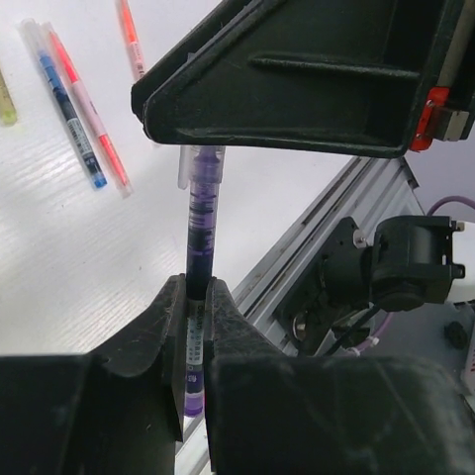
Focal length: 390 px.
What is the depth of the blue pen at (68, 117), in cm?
30.9
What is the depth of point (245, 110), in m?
0.114
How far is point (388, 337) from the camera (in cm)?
53.6
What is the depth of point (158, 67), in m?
0.120
